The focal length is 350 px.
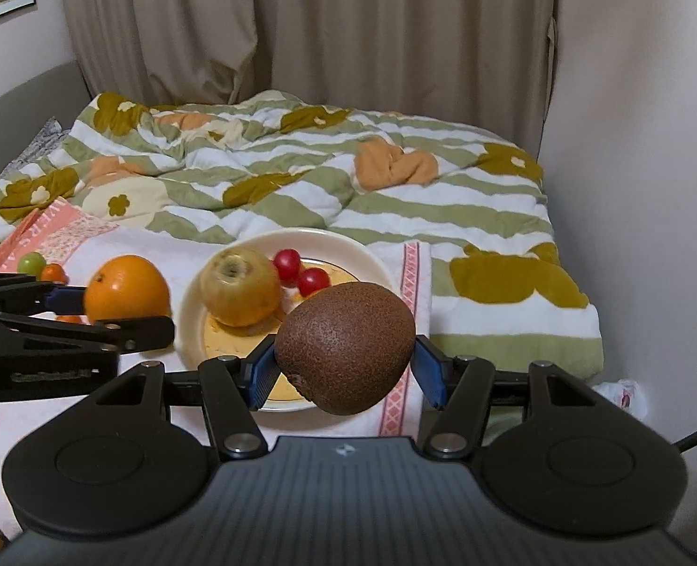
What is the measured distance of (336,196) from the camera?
2.485 ft

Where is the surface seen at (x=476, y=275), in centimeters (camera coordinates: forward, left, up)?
(50.5, -19.2, 0.9)

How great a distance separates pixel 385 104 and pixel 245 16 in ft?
2.145

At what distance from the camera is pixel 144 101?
1.276m

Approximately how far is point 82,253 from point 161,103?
125.6 centimetres

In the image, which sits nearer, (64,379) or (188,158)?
(64,379)

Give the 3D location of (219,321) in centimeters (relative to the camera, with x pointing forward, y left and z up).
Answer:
(29.6, 11.4, -3.5)

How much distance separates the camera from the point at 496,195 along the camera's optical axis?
765 mm

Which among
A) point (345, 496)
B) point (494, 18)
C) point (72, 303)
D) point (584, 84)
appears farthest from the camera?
point (494, 18)

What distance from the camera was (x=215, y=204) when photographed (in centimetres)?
76.4

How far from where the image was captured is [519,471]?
0.048 metres

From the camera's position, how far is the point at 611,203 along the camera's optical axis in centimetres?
64.3

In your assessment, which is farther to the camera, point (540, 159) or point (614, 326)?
point (540, 159)

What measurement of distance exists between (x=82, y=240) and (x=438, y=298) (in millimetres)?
541

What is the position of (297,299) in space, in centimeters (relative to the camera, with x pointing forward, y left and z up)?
(33.3, 4.9, -1.6)

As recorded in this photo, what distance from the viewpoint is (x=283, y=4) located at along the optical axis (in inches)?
38.51

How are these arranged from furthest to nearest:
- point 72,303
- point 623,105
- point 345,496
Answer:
1. point 623,105
2. point 72,303
3. point 345,496

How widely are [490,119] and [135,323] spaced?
1437 millimetres

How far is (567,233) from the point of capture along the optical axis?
88.7 cm

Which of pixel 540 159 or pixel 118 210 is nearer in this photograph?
pixel 118 210

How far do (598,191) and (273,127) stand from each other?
0.984 meters

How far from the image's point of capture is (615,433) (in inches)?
1.97

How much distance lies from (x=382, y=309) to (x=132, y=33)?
1.724 m
